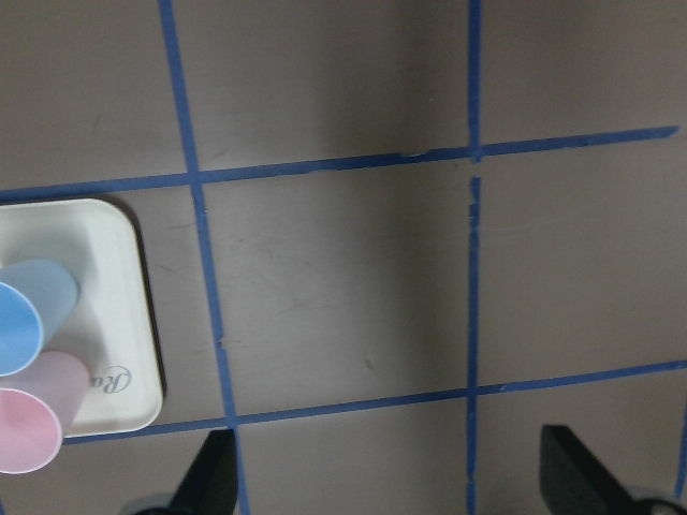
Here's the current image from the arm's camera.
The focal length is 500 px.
<question>camera distance: the spot at pixel (20, 152) less than the spot at pixel (167, 394)?</question>
<answer>yes</answer>
<question>Distance between the spot at pixel (166, 337) and the spot at pixel (415, 85) please
(in centimetres) Round it.</question>
<answer>about 32 centimetres</answer>
<question>So how far is the spot at pixel (265, 116) from the spot at pixel (524, 175)? (in centimetres) Round it.</question>
<answer>about 23 centimetres</answer>
<question>What's the z-distance of the spot at pixel (524, 175) from the camera? (in centimetres) Round it.</question>
<answer>about 45 centimetres</answer>
<question>Compute the depth of the spot at pixel (265, 116) in camera coordinates. (in centimetres) Round it.</question>
<answer>about 41 centimetres</answer>
